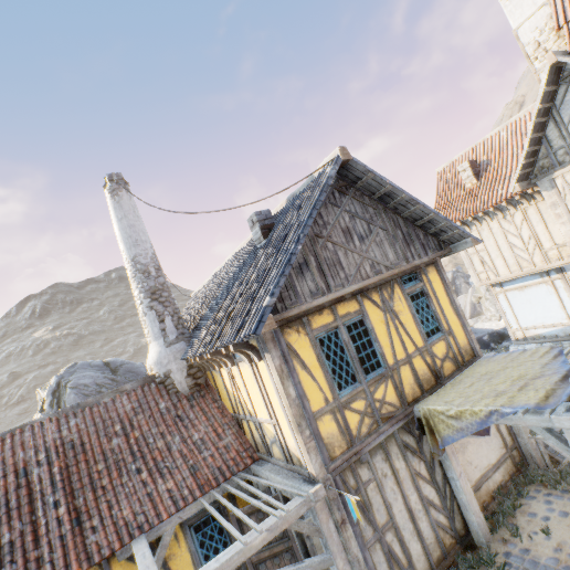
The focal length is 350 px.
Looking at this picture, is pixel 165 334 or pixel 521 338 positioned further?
pixel 521 338

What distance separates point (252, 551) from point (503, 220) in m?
14.1

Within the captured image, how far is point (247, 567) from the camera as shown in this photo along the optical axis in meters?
8.21

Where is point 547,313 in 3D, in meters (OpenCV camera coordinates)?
(10.59, 1.11, 14.20)

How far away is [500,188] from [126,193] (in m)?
13.7

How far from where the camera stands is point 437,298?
30.5ft

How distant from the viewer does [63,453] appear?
847 cm

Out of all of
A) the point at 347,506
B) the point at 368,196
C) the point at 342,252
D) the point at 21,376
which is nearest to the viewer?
the point at 347,506

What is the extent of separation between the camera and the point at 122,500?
7.88 meters

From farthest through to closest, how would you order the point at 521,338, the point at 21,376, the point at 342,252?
the point at 21,376 → the point at 521,338 → the point at 342,252

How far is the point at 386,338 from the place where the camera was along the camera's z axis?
26.7 ft

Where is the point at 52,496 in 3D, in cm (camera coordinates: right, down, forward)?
(-488, 442, 762)

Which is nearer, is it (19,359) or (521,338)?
(521,338)

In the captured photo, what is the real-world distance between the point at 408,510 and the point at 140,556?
16.8 feet

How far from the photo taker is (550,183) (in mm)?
11167

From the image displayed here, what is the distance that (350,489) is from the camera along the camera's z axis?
678 centimetres

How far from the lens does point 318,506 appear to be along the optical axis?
21.1 feet

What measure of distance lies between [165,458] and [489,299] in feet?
146

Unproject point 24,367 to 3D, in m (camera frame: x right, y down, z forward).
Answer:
(-50.10, 15.72, 69.18)

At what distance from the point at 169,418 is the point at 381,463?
5.50 m

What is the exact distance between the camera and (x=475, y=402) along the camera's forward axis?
265 inches

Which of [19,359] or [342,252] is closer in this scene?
[342,252]

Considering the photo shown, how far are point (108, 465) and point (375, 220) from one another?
863 cm
